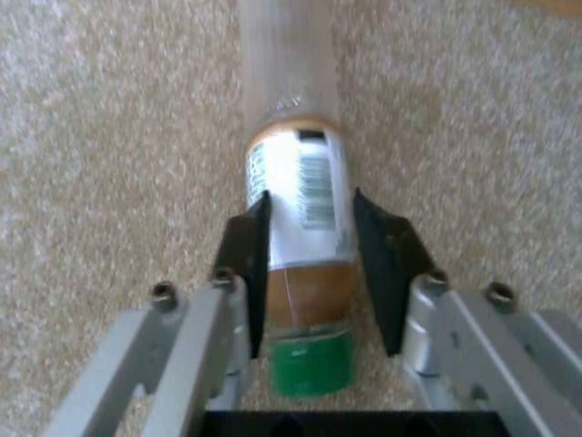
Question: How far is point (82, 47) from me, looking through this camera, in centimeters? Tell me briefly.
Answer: Approximately 19.2 cm.

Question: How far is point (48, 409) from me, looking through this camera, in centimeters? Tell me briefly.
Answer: Approximately 15.0 cm.

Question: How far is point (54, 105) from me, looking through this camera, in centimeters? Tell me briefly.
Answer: Approximately 18.2 cm.

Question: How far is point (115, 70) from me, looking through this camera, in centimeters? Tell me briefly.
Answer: Approximately 19.0 cm.

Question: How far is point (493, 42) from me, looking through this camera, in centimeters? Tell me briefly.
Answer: Approximately 21.5 cm.

